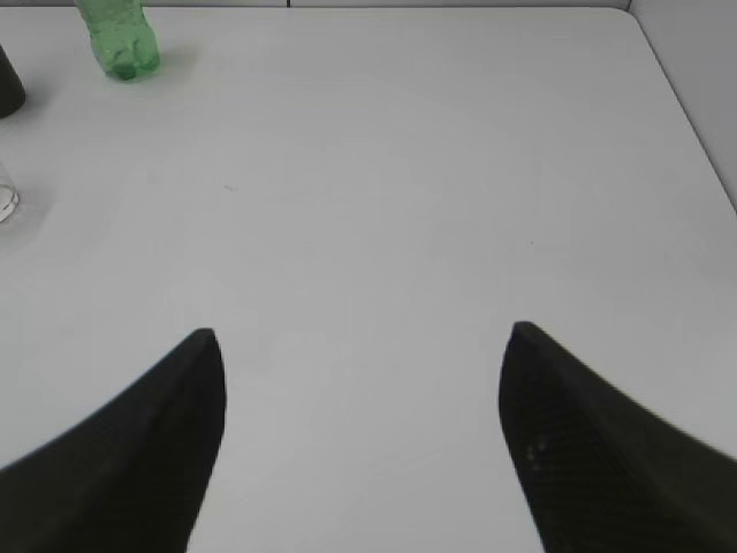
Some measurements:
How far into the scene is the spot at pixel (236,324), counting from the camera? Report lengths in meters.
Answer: 0.389 meters
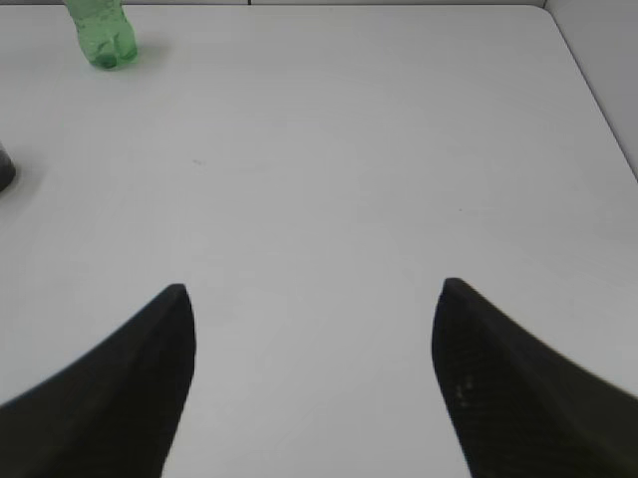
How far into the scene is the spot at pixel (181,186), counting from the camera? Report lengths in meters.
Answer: 0.446 meters
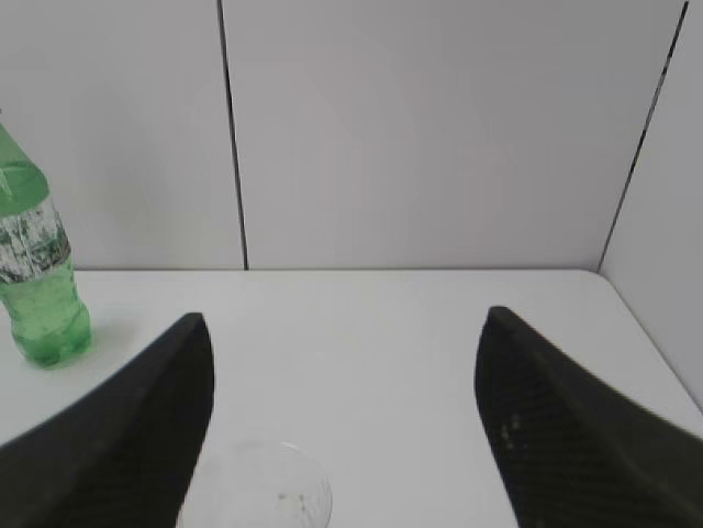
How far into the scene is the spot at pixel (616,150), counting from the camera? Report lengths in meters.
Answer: 0.532 meters
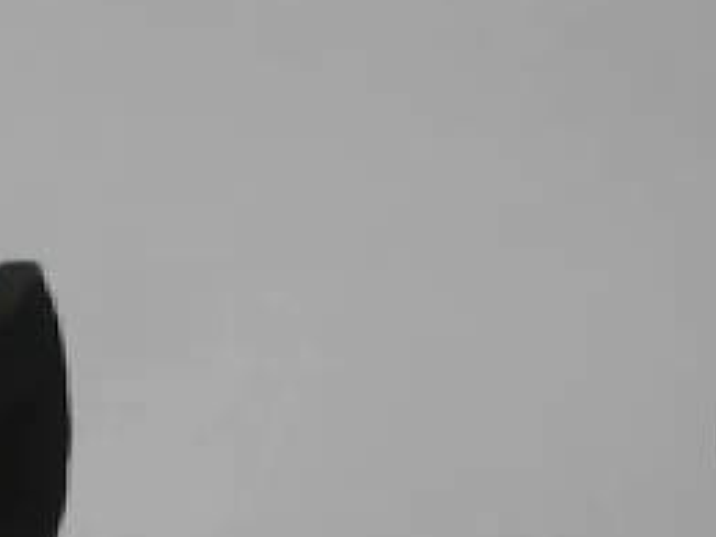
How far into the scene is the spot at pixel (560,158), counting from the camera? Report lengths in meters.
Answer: 0.405 meters
